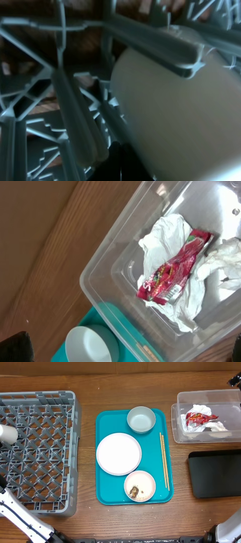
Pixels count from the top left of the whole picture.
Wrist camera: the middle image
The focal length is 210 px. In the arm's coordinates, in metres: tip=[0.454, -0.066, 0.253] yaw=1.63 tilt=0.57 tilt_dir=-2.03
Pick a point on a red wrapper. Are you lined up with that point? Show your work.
Red wrapper: at (175, 267)
Where the gripper would land: (211, 270)
Error right in the picture: about -0.049 m
Error up in the picture: about 0.001 m
Picture right, in the arm's axes = (cos(yaw), sin(yaw)) = (cos(1.63), sin(1.63)) = (-0.059, 0.998)
Picture up, in the arm's axes = (-sin(yaw), cos(yaw)) = (-0.998, -0.059)
Move = error right * picture right + error up * picture up = -0.049 * (-0.059, 0.998) + 0.001 * (-0.998, -0.059) = (0.002, -0.049) m
Target = tip + move = (0.454, -0.066) + (0.002, -0.049) = (0.456, -0.115) m
Length of the move = sqrt(0.002^2 + (-0.049)^2) = 0.049 m
Lined up (within 0.02 m)? 0.049 >= 0.02, so no
